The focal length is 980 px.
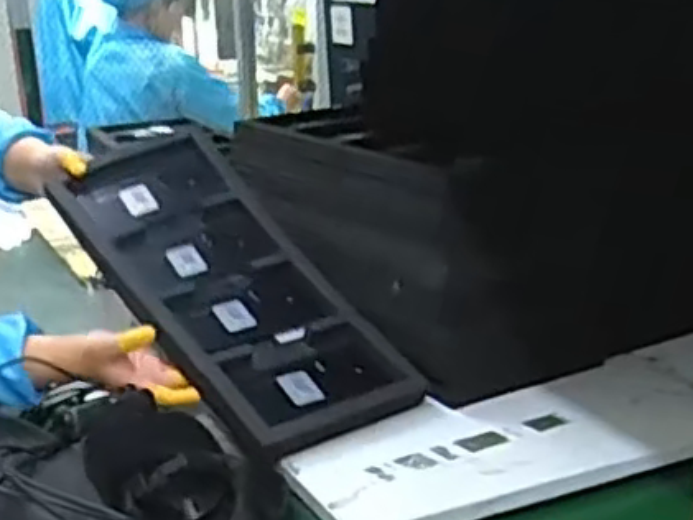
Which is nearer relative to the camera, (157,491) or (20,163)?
(157,491)

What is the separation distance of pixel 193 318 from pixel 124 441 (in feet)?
0.659

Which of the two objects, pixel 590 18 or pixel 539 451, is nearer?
pixel 539 451

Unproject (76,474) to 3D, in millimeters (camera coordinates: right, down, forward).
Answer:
(-255, 203, 884)

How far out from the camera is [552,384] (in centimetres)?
116.2

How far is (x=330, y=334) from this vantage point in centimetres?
110.4

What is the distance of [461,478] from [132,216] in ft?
1.716

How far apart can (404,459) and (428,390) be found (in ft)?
0.477

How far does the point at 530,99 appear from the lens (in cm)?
127.3

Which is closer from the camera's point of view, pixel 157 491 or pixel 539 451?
pixel 157 491

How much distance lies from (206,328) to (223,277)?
0.097 m

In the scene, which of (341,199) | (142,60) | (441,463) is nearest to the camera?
(441,463)

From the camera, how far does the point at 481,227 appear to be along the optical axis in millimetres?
1294

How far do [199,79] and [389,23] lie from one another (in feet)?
4.173

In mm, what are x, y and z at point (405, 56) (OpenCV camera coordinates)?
(76, -285, 1446)

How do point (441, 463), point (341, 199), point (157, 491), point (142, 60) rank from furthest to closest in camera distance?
point (142, 60), point (341, 199), point (441, 463), point (157, 491)

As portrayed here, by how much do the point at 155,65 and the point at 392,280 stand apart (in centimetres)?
168.9

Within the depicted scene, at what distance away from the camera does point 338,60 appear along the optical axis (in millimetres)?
2387

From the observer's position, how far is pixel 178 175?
49.01 inches

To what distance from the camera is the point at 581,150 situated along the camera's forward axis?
1.247 m

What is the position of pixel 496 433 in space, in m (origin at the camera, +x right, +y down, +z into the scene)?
(0.149, 0.180, 1.020)

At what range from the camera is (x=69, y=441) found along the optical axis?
92.5 cm

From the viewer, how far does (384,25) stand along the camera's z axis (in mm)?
1503
